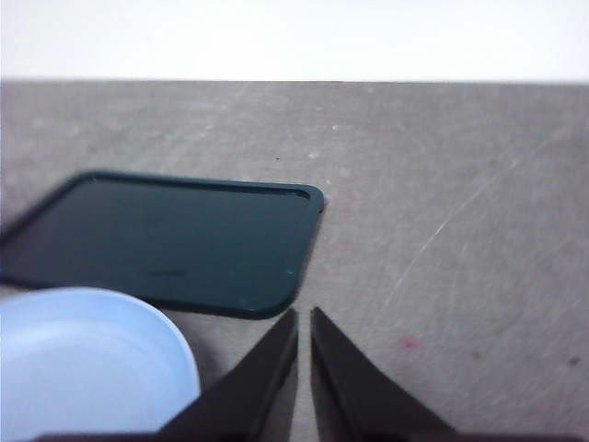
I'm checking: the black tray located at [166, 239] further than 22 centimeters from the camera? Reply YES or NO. YES
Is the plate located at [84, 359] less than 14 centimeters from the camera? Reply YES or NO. NO
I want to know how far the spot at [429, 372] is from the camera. Approx. 23.4 centimeters
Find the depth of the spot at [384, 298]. Approx. 28.3 centimeters
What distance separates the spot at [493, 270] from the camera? Approx. 30.2 centimeters
